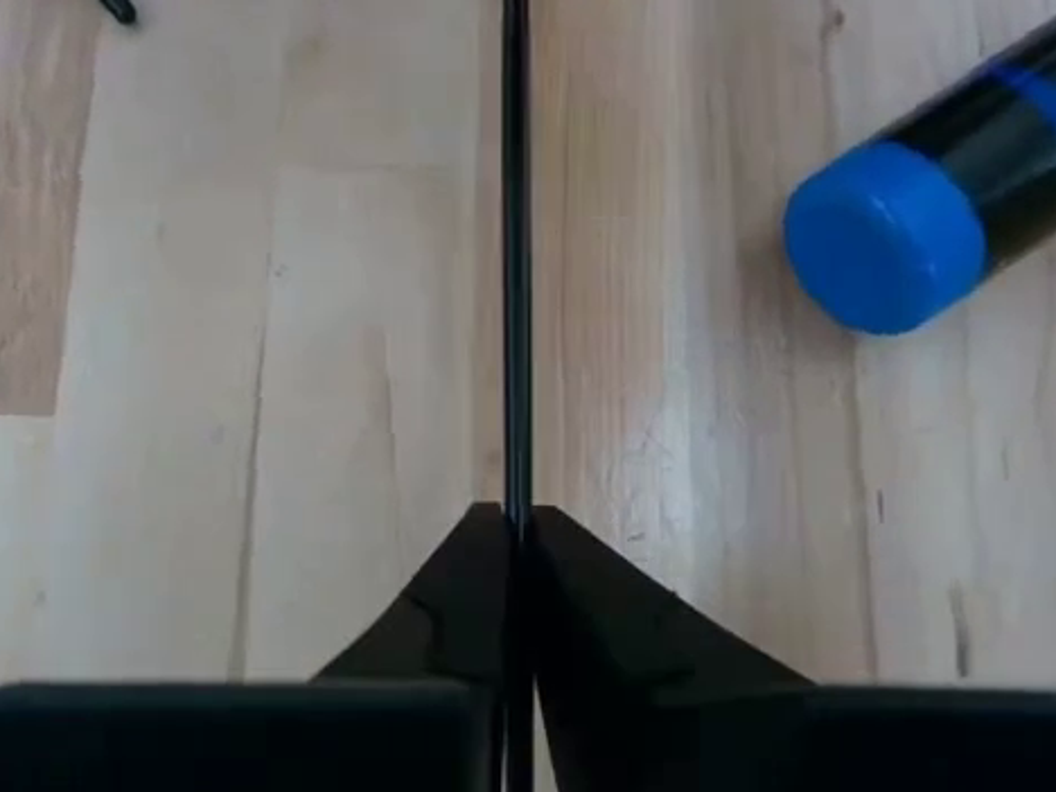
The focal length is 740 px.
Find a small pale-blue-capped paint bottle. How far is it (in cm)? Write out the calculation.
Pixel: (930, 206)
Opposite edges: (949, 89), (1045, 236)
Size in the image = √((1045 − 949)² + (236 − 89)²) = 176 px
True size ≈ 3.1 cm
Depth = focal length × true size ÷ size in the image = 740 × 3.1 ÷ 176 = 13.0 cm
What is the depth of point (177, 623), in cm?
14.5
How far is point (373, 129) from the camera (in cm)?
16.1
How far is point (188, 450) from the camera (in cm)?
15.1
